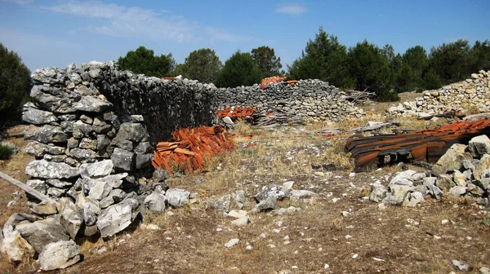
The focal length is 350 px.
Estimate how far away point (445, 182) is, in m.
6.14
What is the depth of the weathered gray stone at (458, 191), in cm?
580.5
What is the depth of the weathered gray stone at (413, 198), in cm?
600.4
